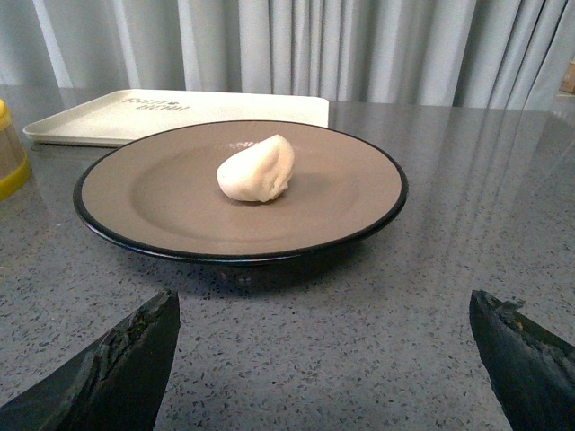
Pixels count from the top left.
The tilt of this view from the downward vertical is 60 degrees.
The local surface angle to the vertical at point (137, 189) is 50 degrees.
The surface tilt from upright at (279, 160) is 14 degrees.
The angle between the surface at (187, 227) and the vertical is 80 degrees.
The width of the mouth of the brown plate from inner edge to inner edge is 201 mm.
